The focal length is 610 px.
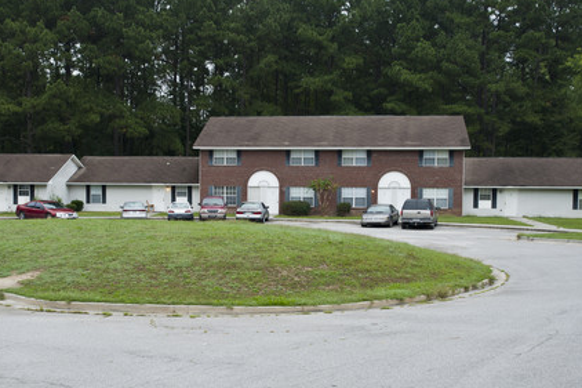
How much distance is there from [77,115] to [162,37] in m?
12.9

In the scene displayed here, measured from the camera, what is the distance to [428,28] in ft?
225

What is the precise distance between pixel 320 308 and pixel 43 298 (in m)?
5.65

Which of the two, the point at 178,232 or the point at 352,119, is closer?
the point at 178,232

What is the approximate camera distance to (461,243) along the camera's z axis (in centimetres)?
2584

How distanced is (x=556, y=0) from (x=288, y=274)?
6997 cm

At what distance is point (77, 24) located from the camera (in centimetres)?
6147

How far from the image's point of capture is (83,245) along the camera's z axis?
17.0 meters

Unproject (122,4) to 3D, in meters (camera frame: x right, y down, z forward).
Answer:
(-17.90, -19.97, 64.23)

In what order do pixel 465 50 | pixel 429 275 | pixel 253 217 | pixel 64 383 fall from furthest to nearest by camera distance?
pixel 465 50 → pixel 253 217 → pixel 429 275 → pixel 64 383

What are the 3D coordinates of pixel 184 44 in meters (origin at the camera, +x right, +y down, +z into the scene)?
(-11.99, -16.64, 68.21)

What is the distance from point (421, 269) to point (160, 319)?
7928 millimetres

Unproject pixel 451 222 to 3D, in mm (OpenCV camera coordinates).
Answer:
(10418, 1908, 40521)

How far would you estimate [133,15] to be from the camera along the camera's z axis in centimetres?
6514

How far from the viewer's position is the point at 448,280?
49.2 feet

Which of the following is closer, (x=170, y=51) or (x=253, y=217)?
(x=253, y=217)

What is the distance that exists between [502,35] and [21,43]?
161 ft

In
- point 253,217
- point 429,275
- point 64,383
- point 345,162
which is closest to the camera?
point 64,383

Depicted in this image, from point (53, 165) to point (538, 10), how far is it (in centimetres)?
5275

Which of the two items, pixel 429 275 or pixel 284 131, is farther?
pixel 284 131

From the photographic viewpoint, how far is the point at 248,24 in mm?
68865

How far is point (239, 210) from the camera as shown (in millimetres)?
39257

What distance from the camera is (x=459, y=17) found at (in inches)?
2544
